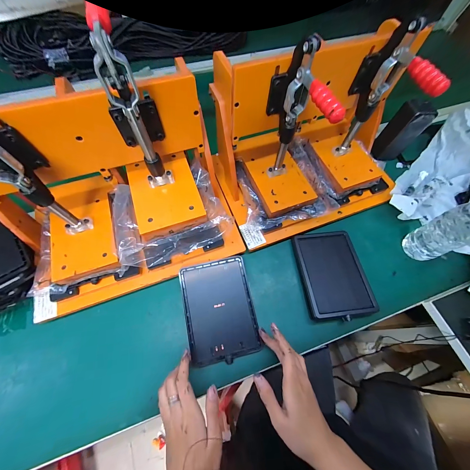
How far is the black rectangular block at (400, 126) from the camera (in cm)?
50.2
